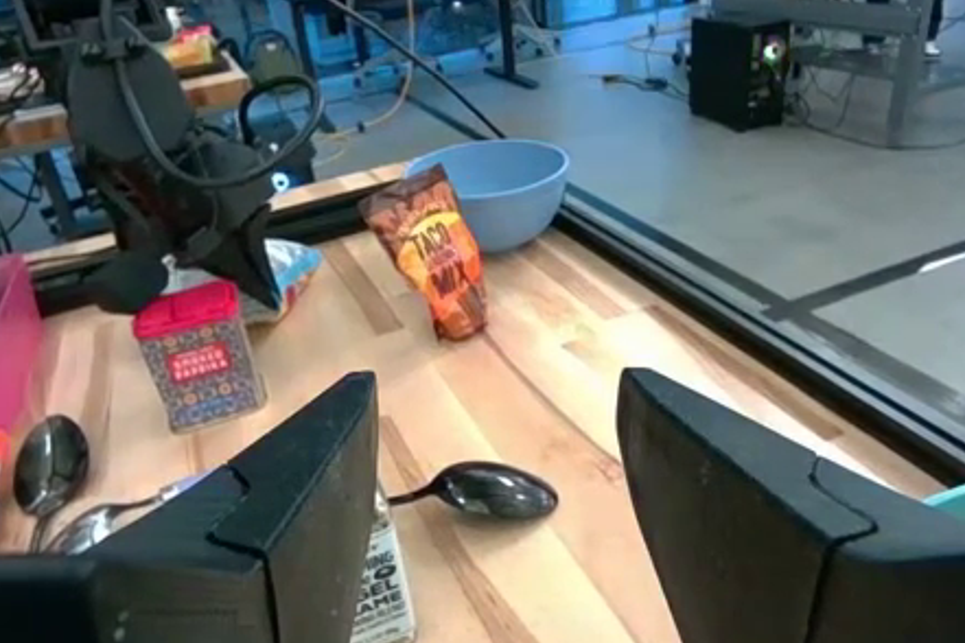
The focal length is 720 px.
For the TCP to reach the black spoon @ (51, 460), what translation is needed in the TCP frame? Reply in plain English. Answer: Seen from the gripper's frame, the fingertips reach the black spoon @ (51, 460) by moving 248 mm left, 192 mm down and 265 mm forward.
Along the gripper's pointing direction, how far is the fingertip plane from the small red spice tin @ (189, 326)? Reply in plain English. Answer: The small red spice tin @ (189, 326) lies ahead of the gripper tips, along the gripper axis, by 309 mm.
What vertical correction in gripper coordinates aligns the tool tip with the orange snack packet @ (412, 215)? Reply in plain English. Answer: The up/down move of the end effector in its own frame that lines it up with the orange snack packet @ (412, 215) is 76 mm down.
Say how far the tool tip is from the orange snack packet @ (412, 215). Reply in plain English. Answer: The separation between the fingertips and the orange snack packet @ (412, 215) measures 408 mm.
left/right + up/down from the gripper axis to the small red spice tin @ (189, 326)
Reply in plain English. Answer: To center the small red spice tin @ (189, 326) on the tool axis, the gripper moves 170 mm left and 123 mm down.
